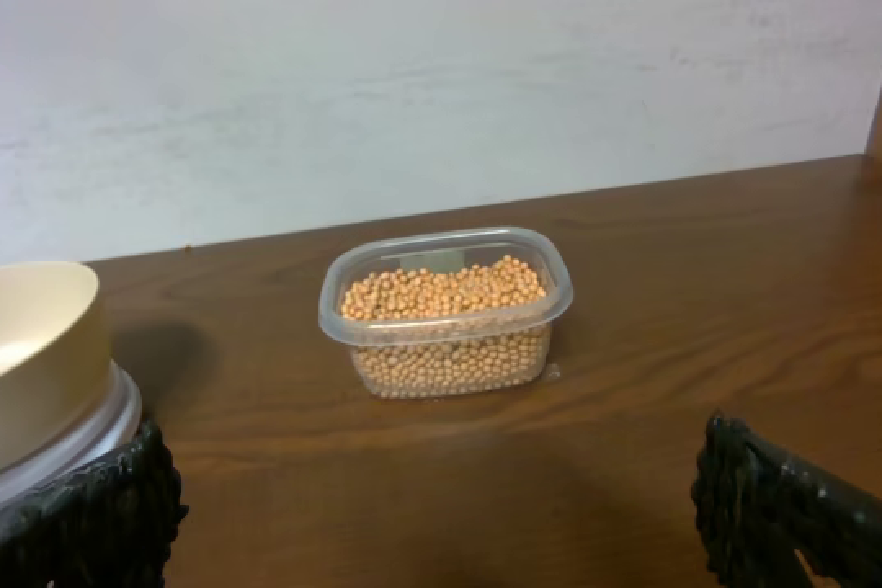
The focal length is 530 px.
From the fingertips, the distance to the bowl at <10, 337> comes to 40.7 centimeters.
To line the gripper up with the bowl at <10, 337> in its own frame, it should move 29.9 centimeters to the left and 11.4 centimeters down.
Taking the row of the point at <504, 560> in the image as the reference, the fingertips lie above it.
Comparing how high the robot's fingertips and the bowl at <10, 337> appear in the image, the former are lower.
